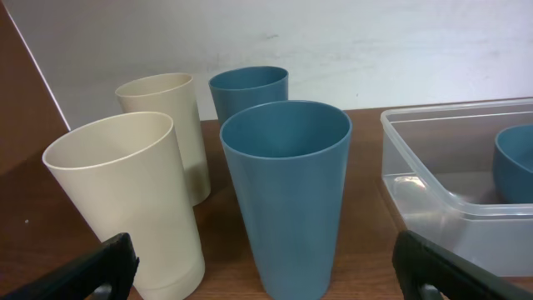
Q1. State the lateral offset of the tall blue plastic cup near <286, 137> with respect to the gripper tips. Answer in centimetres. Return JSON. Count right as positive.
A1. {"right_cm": 1.7}

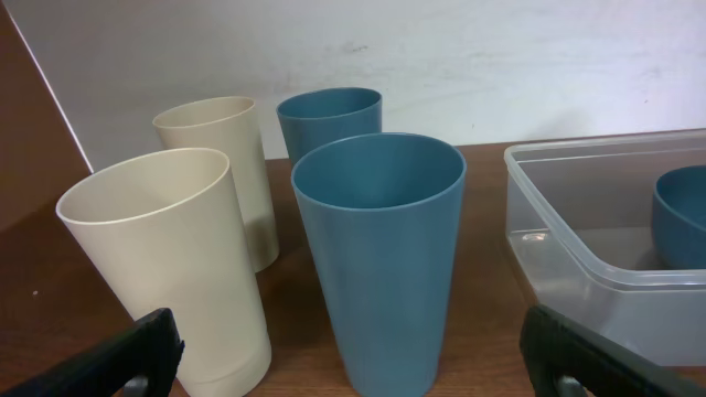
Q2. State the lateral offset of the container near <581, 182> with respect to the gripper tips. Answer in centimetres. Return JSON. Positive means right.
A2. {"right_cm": 22.7}

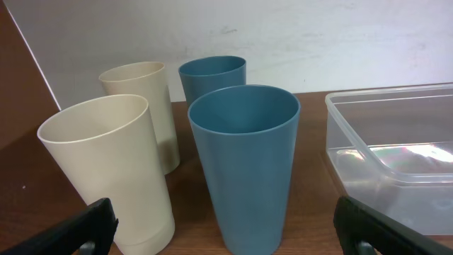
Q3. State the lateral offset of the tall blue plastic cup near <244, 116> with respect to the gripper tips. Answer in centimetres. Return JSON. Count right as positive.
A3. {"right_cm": 1.8}

